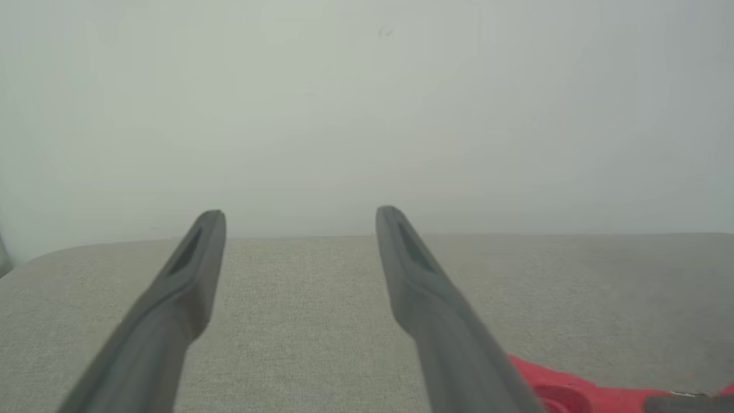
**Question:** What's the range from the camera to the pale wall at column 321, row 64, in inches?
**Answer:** Looks like 22.2 in.

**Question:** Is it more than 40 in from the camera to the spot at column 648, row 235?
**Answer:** Nope

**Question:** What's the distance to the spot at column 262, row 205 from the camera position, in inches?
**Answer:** Roughly 25.6 in from the viewpoint.

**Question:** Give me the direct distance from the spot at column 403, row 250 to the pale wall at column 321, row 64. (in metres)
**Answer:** Roughly 0.534 m.

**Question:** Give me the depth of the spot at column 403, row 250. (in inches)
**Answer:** 3.4 in from the camera.

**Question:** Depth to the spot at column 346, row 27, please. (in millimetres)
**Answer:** Close to 549 mm.

